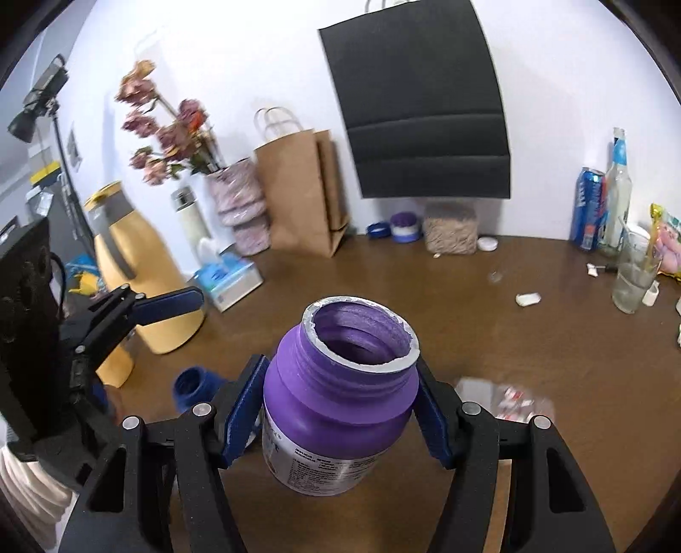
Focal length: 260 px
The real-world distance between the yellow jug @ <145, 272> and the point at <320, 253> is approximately 0.35 m.
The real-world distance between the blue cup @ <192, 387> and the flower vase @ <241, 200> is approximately 0.48 m.
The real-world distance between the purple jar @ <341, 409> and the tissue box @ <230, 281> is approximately 0.44 m.
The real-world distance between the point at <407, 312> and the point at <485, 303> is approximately 0.12 m.
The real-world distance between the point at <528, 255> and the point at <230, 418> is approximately 0.51 m.
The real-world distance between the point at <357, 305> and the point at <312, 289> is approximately 0.36 m.
